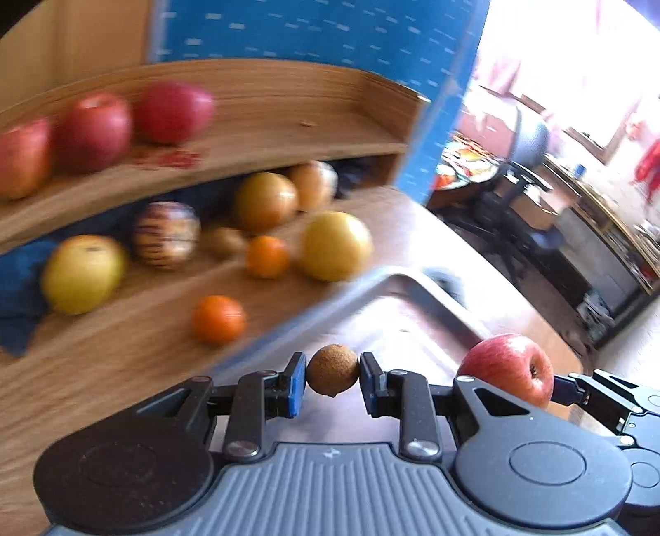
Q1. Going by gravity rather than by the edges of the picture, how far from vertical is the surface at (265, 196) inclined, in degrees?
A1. 59 degrees.

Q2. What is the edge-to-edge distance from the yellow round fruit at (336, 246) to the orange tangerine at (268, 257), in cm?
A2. 0.9 cm.

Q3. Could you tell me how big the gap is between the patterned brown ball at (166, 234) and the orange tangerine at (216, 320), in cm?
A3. 4.6 cm.

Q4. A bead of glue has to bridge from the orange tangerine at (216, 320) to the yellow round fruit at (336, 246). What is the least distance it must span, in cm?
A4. 6.6 cm.

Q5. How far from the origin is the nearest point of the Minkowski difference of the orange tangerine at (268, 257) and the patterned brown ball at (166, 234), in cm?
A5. 4.2 cm.

